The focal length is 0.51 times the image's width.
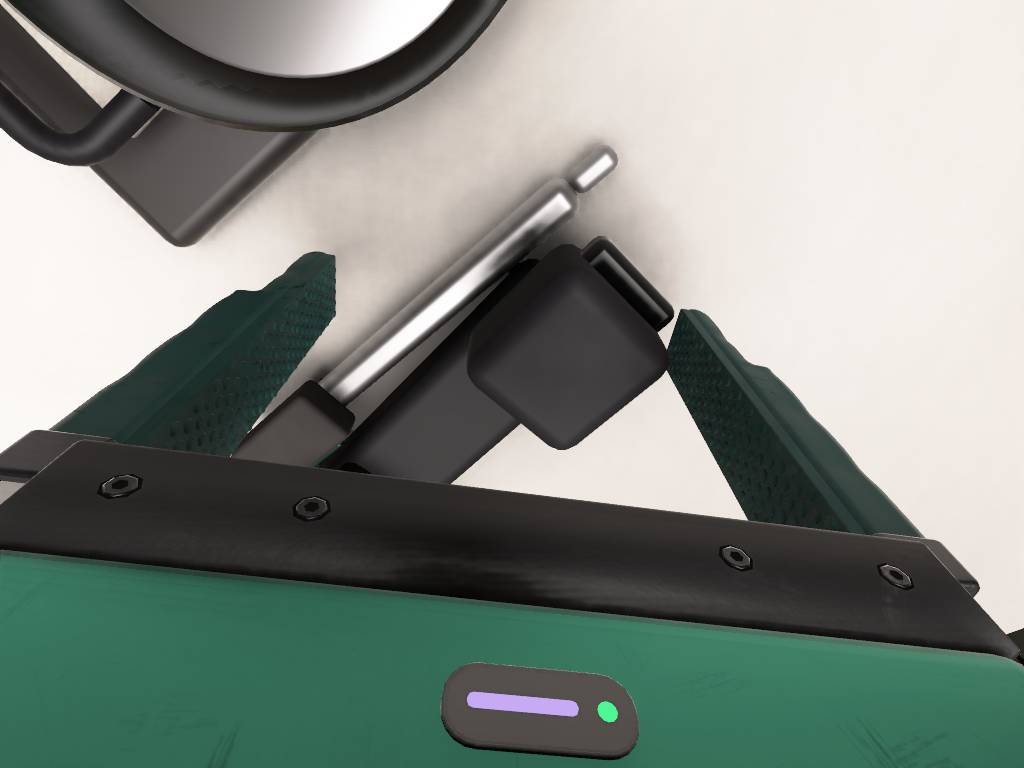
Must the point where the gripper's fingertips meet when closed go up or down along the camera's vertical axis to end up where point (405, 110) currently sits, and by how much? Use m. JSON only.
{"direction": "up", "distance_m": 0.074}

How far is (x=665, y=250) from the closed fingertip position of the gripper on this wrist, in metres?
0.07

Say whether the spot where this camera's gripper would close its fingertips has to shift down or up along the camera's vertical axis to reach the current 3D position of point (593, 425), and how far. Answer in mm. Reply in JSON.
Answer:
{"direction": "down", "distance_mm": 42}

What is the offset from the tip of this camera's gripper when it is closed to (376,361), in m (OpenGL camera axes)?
(-0.057, -0.018, -0.029)

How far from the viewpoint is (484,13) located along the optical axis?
5.63 inches

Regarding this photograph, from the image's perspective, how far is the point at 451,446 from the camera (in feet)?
0.79

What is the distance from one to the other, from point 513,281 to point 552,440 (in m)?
0.07

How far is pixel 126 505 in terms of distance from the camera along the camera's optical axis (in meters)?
0.07

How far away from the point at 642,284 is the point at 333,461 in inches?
6.39

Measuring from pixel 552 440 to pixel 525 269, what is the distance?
68 millimetres

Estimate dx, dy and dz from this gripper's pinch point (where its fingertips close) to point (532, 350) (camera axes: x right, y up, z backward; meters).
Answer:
(0.008, -0.017, 0.034)

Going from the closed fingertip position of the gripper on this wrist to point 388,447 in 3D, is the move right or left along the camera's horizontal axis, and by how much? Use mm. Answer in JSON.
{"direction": "left", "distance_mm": 53}

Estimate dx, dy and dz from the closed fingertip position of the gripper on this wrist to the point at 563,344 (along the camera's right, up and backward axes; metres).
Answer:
(0.018, -0.015, 0.035)

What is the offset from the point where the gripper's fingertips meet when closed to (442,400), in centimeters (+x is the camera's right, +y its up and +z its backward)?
(-2.8, -3.5, -2.2)

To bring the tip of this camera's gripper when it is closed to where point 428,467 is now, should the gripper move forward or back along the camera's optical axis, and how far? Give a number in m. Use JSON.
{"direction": "forward", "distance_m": 0.040}

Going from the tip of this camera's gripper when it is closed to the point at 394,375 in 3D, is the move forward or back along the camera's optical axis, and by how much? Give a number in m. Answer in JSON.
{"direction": "forward", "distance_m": 0.050}

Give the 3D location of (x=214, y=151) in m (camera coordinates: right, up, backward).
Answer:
(-0.106, 0.083, -0.192)

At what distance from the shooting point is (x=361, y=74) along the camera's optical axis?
170mm

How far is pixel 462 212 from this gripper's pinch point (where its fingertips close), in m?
0.05

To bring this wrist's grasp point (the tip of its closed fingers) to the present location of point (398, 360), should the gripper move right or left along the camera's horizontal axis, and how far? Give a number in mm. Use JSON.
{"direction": "left", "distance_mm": 48}
